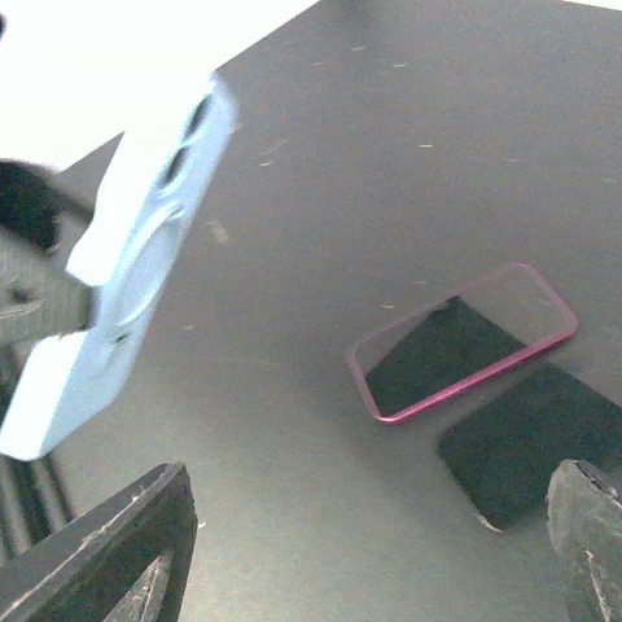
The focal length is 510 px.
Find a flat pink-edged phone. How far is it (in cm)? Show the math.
Pixel: (463, 340)
Edge pixels: (359, 391), (556, 293)
Size in the image = √((556 - 359)² + (391 - 293)²) = 220 px
Physical size ≈ 15.7 cm
Depth = focal length · physical size / size in the image = 510 · 15.7 / 220 = 36.4 cm
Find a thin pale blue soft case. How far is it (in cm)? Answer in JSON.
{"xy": [118, 277], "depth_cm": 16.8}
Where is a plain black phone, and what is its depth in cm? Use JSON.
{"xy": [556, 434], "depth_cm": 30.0}
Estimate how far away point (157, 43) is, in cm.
72.9
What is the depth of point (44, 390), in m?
0.169
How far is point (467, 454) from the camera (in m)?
0.308
